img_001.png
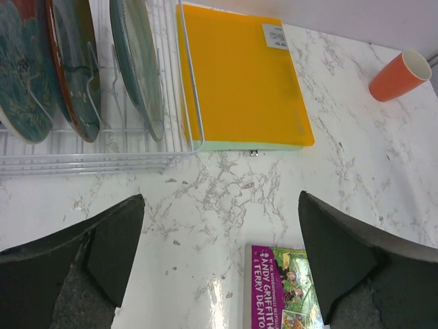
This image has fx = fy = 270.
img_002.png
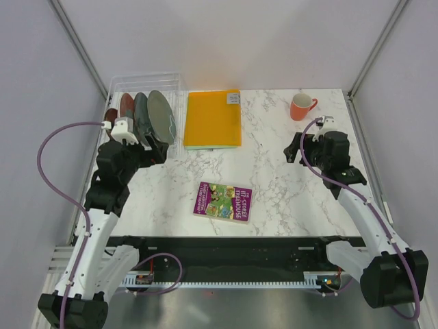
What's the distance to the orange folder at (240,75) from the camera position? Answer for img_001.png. 20.0 in
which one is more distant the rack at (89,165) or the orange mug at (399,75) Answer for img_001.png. the orange mug
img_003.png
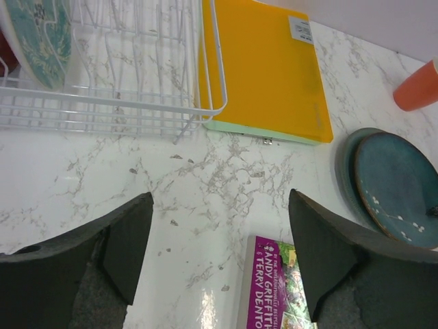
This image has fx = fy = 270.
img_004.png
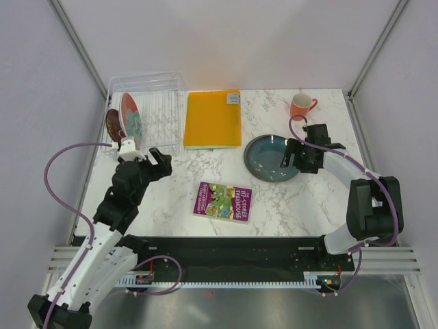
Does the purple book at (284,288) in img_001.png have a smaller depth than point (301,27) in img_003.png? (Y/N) Y
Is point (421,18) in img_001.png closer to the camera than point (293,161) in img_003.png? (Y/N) N
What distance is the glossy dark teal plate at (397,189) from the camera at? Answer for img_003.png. 18.9 in
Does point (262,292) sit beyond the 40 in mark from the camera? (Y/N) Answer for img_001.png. N
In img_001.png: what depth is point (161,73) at 18.4 in
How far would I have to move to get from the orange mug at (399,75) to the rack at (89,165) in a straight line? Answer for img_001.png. 24.9 in
